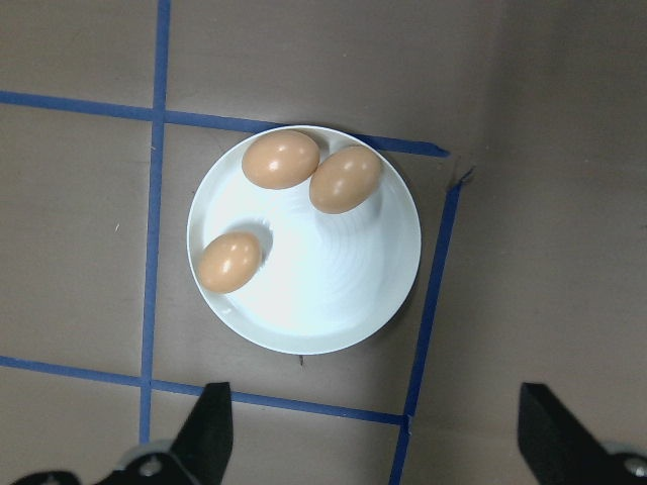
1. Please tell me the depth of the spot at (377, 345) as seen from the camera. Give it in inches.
around 15.6 in
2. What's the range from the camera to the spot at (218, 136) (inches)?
around 14.4 in
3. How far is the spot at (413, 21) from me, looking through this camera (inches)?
around 13.3 in
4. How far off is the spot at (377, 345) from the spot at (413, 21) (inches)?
around 10.0 in
